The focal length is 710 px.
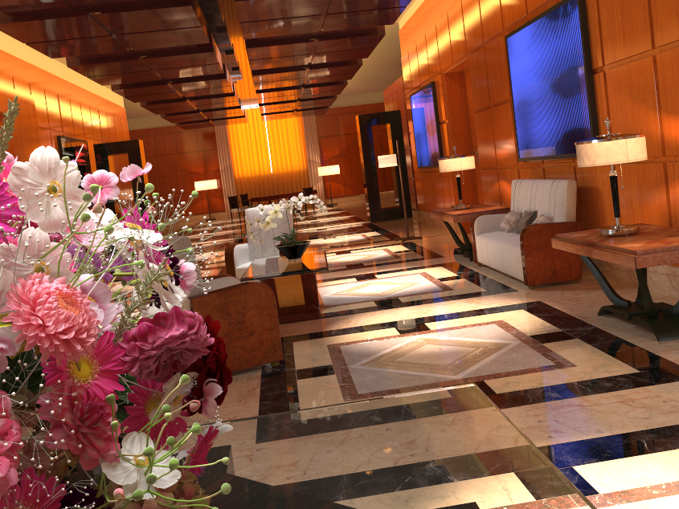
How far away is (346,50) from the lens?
1190 centimetres

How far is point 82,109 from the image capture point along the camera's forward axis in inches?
618

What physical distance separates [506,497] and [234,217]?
25863mm

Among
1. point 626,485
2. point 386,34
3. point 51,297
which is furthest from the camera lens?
point 386,34

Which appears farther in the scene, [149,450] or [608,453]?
[608,453]

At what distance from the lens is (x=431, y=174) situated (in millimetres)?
13166

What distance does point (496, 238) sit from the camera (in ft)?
24.1

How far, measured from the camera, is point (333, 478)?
4.09 feet

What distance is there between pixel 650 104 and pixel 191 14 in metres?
5.25

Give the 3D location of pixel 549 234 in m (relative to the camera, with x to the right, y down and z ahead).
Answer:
(1.88, -0.18, 6.35)

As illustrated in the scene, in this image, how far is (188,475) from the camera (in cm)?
78

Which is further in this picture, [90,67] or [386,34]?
[386,34]

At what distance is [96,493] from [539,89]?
7.18 meters

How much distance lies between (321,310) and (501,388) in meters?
2.99

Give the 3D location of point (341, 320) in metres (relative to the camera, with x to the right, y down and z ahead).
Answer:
(0.01, 0.56, 6.13)

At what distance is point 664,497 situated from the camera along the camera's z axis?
2537 mm

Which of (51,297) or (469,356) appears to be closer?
(51,297)

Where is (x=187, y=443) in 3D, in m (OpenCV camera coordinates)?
(-0.31, 0.39, 1.50)

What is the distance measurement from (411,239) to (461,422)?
1034 cm

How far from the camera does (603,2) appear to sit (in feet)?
18.8

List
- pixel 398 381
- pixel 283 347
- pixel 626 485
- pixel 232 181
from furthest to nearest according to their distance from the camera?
pixel 232 181 > pixel 283 347 > pixel 398 381 > pixel 626 485

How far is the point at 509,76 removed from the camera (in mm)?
8040

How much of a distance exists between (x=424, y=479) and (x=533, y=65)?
22.3 ft
